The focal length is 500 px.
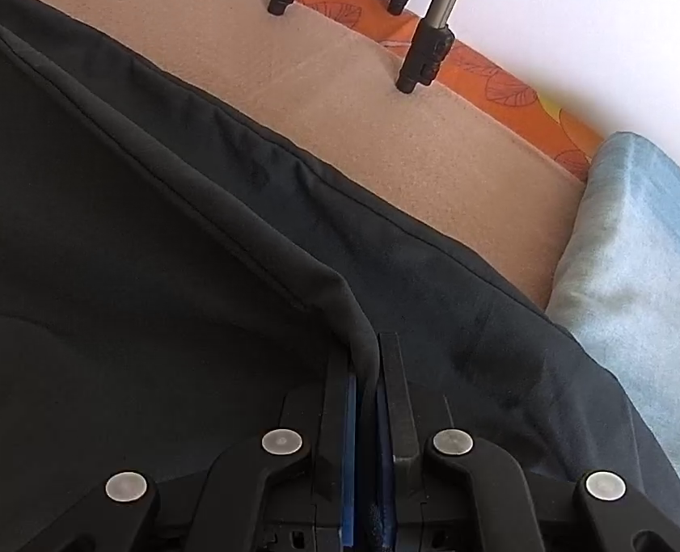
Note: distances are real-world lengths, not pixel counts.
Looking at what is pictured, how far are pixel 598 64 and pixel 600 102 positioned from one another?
3.3cm

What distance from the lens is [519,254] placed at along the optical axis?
0.265m

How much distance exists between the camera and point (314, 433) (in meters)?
0.086

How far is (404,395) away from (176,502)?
0.048 metres

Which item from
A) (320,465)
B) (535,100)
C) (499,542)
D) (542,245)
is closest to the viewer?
(499,542)

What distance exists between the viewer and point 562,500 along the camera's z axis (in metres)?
0.070

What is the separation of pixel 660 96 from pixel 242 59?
30.6 cm

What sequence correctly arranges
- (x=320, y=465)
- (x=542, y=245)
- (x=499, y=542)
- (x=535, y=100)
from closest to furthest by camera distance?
(x=499, y=542), (x=320, y=465), (x=542, y=245), (x=535, y=100)

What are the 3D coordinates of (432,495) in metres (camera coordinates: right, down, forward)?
(0.015, 0.036, 0.074)

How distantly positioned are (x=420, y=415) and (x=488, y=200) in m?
0.213

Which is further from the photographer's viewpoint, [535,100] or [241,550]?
[535,100]

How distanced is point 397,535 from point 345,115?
24.9cm

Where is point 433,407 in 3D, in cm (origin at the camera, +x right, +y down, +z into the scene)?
(1.8, 2.6, 9.3)

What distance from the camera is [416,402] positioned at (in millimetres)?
95

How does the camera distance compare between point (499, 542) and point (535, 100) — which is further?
point (535, 100)

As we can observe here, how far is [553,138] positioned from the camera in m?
0.339

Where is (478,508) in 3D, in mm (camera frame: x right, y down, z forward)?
(20, 35, 65)

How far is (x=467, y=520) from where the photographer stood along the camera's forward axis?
2.65 inches

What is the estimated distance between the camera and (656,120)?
1.033 feet

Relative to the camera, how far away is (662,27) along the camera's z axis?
26.1 centimetres

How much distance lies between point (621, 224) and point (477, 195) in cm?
9.3

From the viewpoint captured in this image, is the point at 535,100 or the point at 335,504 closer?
the point at 335,504

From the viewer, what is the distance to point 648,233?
27.3 centimetres
